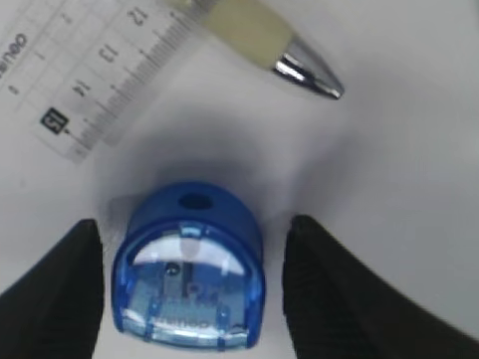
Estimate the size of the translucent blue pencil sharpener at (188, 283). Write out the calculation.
True size ≈ 4.1 cm
Opposite edges: (188, 181), (188, 348)
Size in the image = 348 - 181 = 167 px
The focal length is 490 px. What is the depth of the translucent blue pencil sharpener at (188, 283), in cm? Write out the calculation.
Depth = focal length * true size / size in the image = 490 * 4.1 / 167 = 12.0 cm
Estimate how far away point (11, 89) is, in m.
0.106
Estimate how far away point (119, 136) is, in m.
0.120
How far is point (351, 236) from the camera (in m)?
0.124
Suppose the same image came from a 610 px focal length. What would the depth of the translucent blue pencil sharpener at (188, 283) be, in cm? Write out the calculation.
Depth = focal length * true size / size in the image = 610 * 4.1 / 167 = 15.0 cm
